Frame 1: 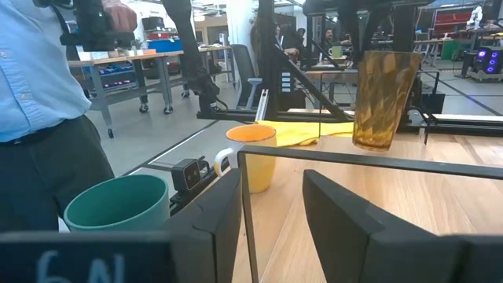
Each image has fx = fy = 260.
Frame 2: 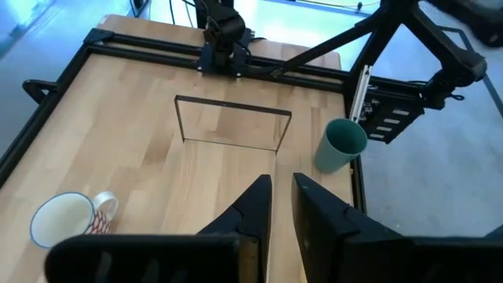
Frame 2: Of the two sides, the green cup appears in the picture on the right.
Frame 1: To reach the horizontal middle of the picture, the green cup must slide right.
